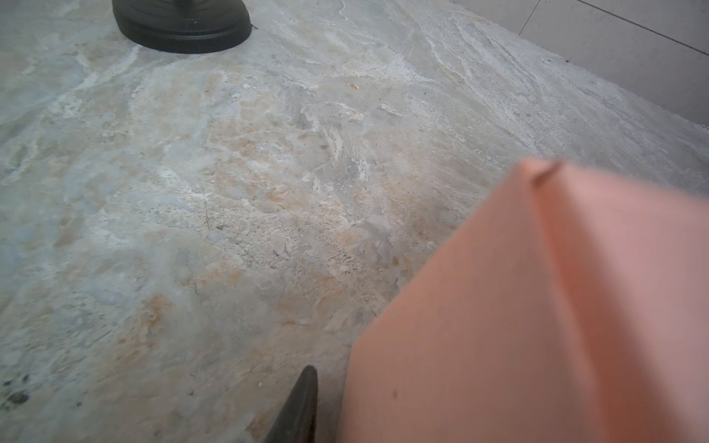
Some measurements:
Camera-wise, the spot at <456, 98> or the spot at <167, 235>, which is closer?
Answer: the spot at <167, 235>
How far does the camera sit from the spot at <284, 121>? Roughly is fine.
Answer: 19 centimetres
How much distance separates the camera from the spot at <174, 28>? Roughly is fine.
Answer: 21 centimetres
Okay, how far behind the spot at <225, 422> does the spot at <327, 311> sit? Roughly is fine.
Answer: 3 centimetres
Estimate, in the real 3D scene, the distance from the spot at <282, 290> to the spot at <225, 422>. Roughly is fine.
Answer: 5 centimetres
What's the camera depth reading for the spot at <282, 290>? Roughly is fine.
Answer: 12 centimetres
